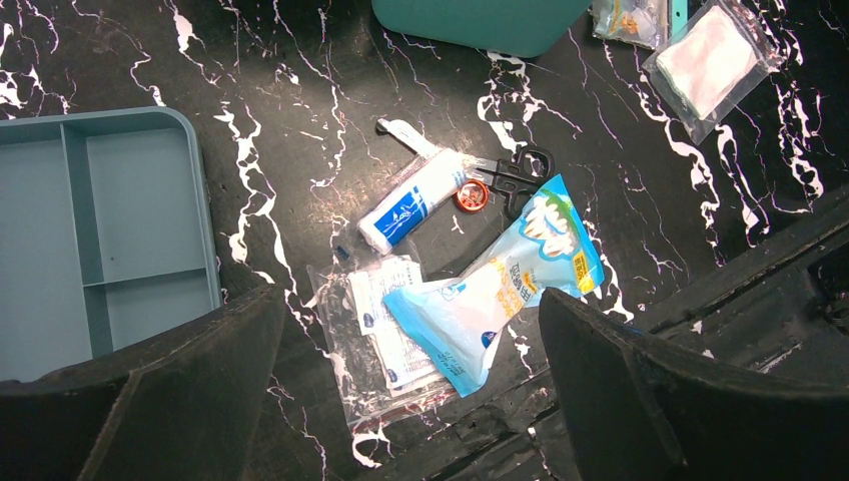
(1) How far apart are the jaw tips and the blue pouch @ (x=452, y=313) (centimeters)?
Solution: It measures 14.3 centimeters.
